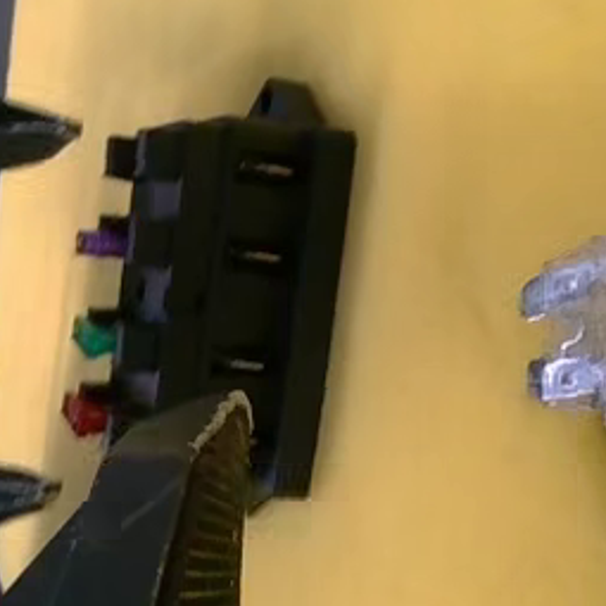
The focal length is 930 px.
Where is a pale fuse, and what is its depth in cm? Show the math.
Location: (588, 326)
Edge pixels: (579, 251), (584, 410)
Size in pixels = sqrt((584 - 579)**2 + (410 - 251)**2) = 159 px
True size ~ 1.8 cm
Distance = focal length * true size / size in pixels = 930 * 1.8 / 159 = 10.5 cm
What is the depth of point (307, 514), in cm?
17.4
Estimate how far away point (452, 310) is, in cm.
13.4
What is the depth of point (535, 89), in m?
0.119
